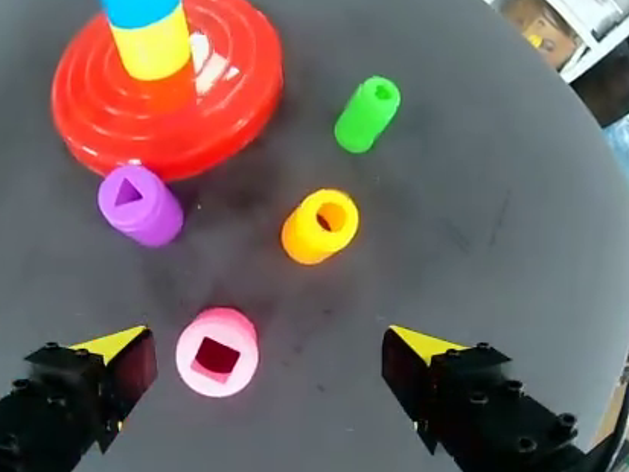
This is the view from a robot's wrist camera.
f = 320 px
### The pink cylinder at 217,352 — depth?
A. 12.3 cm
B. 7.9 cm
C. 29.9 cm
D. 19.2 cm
A.

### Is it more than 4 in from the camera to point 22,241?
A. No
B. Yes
B.

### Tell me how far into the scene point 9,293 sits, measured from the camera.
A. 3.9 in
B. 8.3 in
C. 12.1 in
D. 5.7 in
D.

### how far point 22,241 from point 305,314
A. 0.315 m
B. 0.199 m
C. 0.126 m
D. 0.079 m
B.

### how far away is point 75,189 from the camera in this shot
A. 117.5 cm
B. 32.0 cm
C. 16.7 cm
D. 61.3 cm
C.

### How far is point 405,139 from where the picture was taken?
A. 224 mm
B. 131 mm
A.

